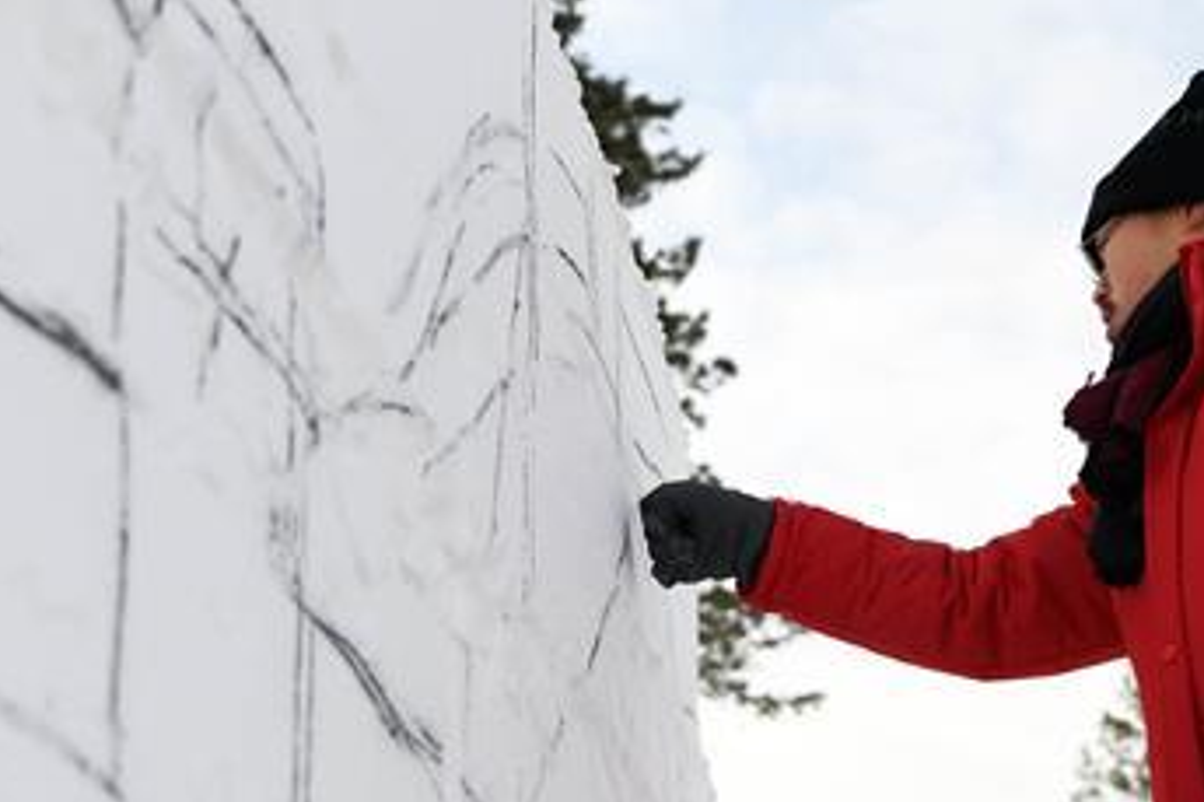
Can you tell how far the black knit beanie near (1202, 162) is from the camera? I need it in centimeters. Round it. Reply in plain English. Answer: The black knit beanie near (1202, 162) sits 275 cm from the camera.
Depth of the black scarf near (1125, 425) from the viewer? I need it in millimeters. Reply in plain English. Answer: The black scarf near (1125, 425) lies at roughly 2628 mm from the camera.
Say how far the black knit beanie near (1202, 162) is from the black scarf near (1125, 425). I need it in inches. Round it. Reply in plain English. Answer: The vector from the black knit beanie near (1202, 162) to the black scarf near (1125, 425) has a length of 13 in.
